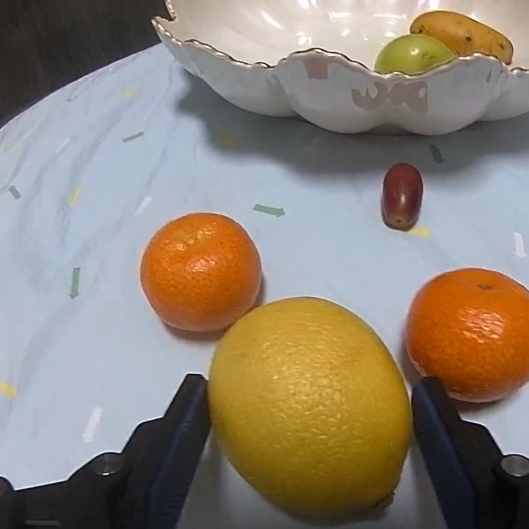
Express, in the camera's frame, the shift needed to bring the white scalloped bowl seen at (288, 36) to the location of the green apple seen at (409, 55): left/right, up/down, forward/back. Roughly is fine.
right 7 centimetres, down 8 centimetres and back 11 centimetres
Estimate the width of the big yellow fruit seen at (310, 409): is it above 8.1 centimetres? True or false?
false
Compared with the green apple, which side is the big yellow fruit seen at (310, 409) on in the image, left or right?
left
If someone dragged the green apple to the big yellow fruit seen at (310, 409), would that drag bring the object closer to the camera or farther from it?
closer
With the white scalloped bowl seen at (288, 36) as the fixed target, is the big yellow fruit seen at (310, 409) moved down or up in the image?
up
